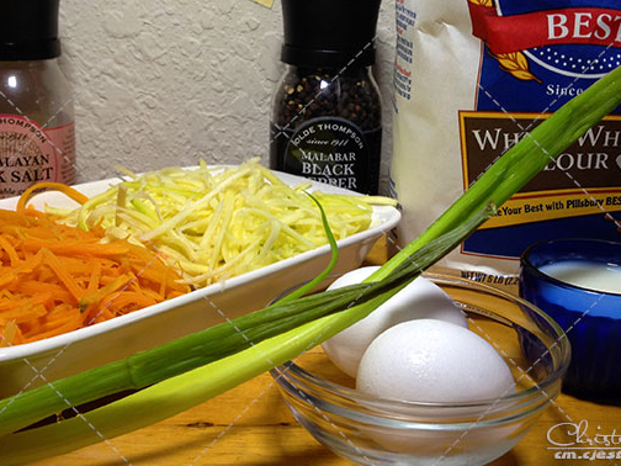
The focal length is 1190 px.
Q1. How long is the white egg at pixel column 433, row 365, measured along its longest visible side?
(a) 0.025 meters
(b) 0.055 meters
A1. b

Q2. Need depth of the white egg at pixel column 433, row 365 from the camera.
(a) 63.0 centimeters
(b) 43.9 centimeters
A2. b

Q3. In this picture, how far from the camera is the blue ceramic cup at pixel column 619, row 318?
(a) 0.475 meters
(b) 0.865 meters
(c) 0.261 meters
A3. a

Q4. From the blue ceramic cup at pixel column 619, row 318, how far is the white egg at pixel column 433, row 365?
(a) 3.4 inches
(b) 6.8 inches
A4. a

